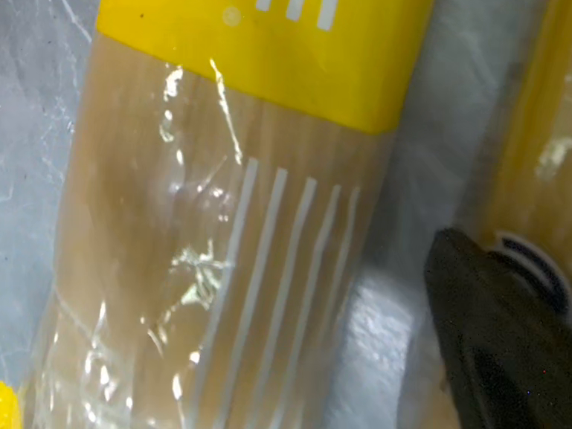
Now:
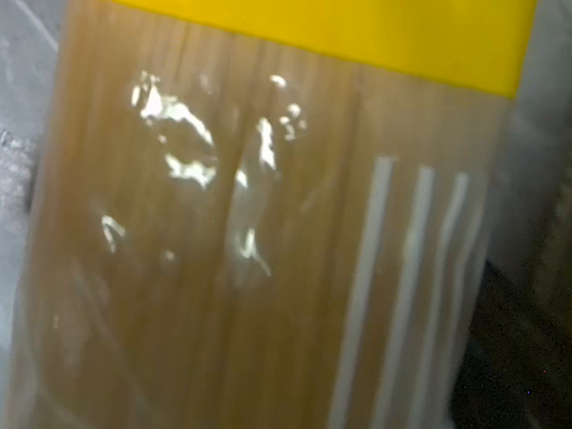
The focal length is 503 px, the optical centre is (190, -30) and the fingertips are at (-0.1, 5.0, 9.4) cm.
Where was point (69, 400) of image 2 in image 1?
[67, 295]
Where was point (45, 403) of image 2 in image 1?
[56, 297]
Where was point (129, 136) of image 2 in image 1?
[112, 127]
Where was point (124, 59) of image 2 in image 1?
[114, 77]
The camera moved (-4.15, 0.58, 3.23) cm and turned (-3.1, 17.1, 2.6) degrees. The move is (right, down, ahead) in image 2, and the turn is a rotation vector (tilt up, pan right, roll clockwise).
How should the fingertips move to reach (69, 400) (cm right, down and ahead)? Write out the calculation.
Match in image 1: (67, 295)
Lens distortion: small
Without the rotation = (67, 295) rotated by (3.1, -17.1, -2.6) degrees = (-86, 303)
Disparity in x = -86 − 69 = -155 px
Pixels from centre = -86 − 190 = -276 px
Depth = (focal length × move right − pixels from centre × move ahead) ÷ disparity = (503 × (-4.15) − (-276) × 3.23) ÷ (-155) = (-2087.45 − (-891.48)) ÷ (-155) = -1195.97 ÷ (-155) = 7.7 cm
Right of the camera ≈ -1.9 cm
Down from the camera ≈ 6.2 cm
Offset = (right, down, depth) − fingertips = (-1.9, 6.2, 7.7) − (-0.1, 5.0, 9.4) = (-1.8, 1.2, -1.7) cm
Between the fingers? yes
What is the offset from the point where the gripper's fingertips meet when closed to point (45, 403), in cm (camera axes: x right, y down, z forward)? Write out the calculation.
Match in image 1: (56, 297)
Lens distortion: small
Without the rotation = (56, 297) rotated by (3.1, -17.1, -2.6) degrees = (-99, 308)
Disparity in x = -99 − 45 = -144 px
Pixels from centre = -99 − 190 = -289 px
Depth = (focal length × move right − pixels from centre × move ahead) ÷ disparity = (503 × (-4.15) − (-289) × 3.23) ÷ (-144) = (-2087.45 − (-933.47)) ÷ (-144) = -1153.98 ÷ (-144) = 8.0 cm
Right of the camera ≈ -2.3 cm
Down from the camera ≈ 6.5 cm
Offset = (right, down, depth) − fingertips = (-2.3, 6.5, 8.0) − (-0.1, 5.0, 9.4) = (-2.2, 1.5, -1.4) cm
Between the fingers? maybe
